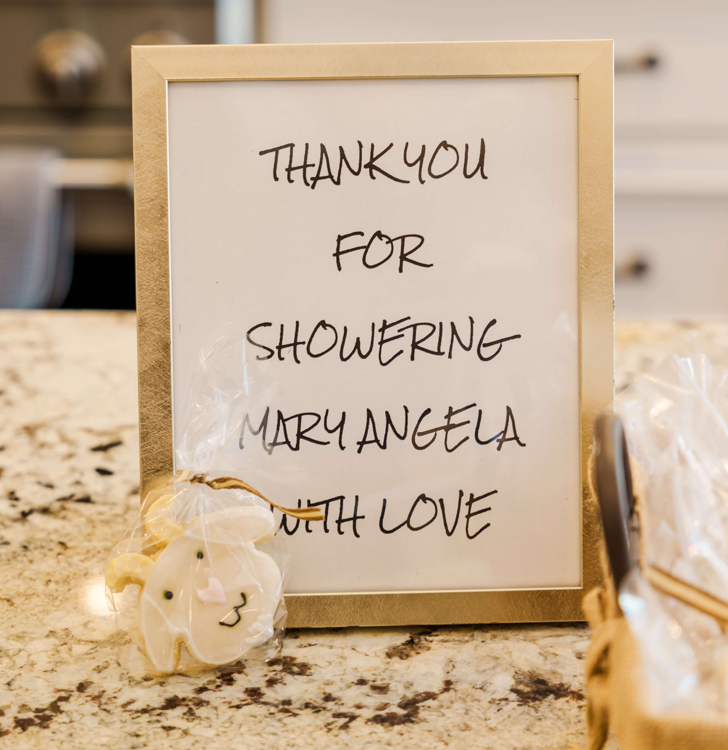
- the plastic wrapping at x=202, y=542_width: 7.3 centimetres
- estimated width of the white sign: 20.7 centimetres
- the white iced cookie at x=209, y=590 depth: 39.2 centimetres
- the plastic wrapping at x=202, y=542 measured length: 14.8 centimetres
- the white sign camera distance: 44.0 centimetres
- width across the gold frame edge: 24.3 centimetres
